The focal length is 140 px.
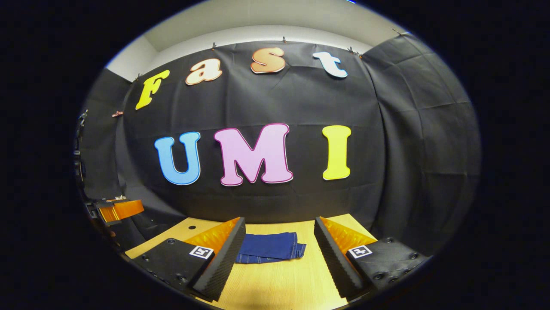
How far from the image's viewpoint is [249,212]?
2.258 feet

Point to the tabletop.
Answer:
(279, 284)

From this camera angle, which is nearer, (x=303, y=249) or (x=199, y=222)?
(x=303, y=249)

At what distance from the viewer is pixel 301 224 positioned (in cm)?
70.0

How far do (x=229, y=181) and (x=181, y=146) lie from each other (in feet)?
1.133

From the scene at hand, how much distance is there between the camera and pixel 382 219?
0.607 metres

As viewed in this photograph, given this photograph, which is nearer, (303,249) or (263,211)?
(303,249)

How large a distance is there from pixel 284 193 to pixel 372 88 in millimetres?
879

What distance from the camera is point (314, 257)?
16.17 inches

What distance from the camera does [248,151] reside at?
24.67 inches

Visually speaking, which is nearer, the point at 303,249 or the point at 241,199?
the point at 303,249

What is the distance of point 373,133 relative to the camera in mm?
630

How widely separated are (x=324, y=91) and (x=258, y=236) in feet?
2.988

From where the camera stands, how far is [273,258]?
43.6 centimetres

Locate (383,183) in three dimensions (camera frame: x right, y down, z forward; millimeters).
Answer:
(679, 181, 664)

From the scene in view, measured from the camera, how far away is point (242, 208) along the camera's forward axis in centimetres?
68.3

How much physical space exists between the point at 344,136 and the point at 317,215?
0.506 m

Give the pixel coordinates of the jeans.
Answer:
(270, 247)

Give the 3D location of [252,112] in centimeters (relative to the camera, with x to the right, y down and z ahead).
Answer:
(-11.0, -24.1, 59.4)
